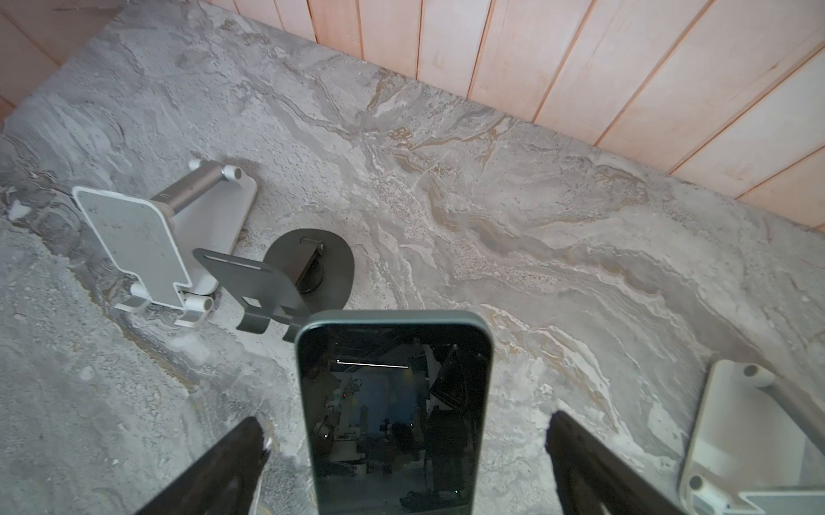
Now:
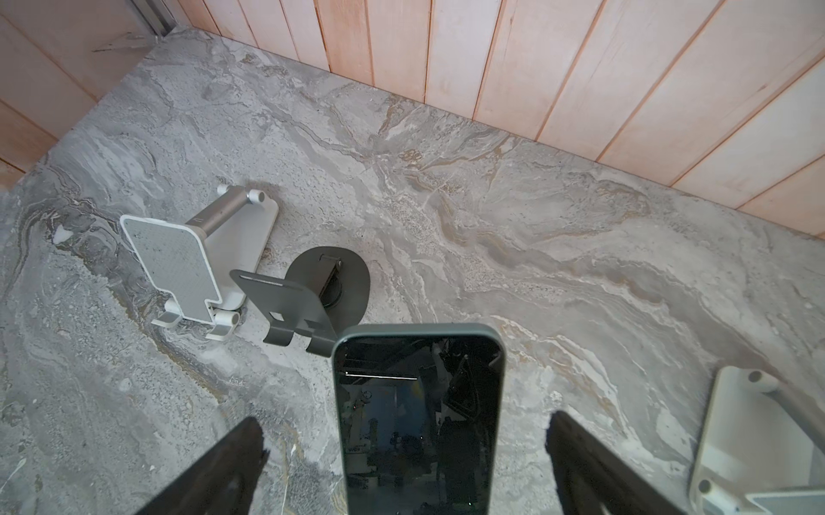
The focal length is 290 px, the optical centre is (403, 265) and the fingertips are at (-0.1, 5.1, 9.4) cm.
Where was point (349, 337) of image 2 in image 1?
[316, 324]
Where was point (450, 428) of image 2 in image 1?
[438, 417]
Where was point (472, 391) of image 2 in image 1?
[461, 381]
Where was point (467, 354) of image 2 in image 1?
[456, 344]
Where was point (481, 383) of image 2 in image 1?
[469, 373]
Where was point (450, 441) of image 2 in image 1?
[438, 430]
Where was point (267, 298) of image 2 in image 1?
[239, 282]
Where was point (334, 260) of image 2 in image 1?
[315, 243]
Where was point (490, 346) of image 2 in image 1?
[478, 336]
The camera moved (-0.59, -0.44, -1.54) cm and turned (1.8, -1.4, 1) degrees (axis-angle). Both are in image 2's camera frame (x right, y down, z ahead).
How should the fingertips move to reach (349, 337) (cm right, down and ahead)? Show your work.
Match in image 1: (316, 324)
Lens distortion: small
With the camera's turn undone = (316, 324) rotated by (-1.8, 1.4, -1) degrees = (324, 335)
Parallax in x = 324 - 349 = -25 px
Pixels from centre = 324 - 403 = -79 px
Depth = (focal length · move right - pixels from centre · move ahead) / parallax = (290 · (-0.59) - (-79) · (-1.54)) / (-25) = (-171.1 - 121.66) / (-25) = -292.76 / (-25) = 11.7 cm
Right of the camera ≈ -2.2 cm
Down from the camera ≈ 2.7 cm
Offset = (right, down, depth) - fingertips = (-2.2, 2.7, 11.7) - (-0.1, 5.1, 9.4) = (-2.1, -2.4, 2.3) cm
Would closing now pinch that exact spot? no
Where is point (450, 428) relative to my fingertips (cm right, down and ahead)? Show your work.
Match in image 1: (438, 417)
Lens distortion: small
With the camera's turn undone = (438, 417) rotated by (-1.8, 1.4, -1) degrees = (449, 429)
Parallax in x = 449 - 450 = -1 px, too small to triangulate
Depth ≈ 13.0 cm
Right of the camera ≈ 2.1 cm
Down from the camera ≈ 6.8 cm
Offset = (right, down, depth) - fingertips = (2.1, 6.8, 13.0) - (-0.1, 5.1, 9.4) = (2.2, 1.7, 3.6) cm
Would closing now pinch that exact spot? no
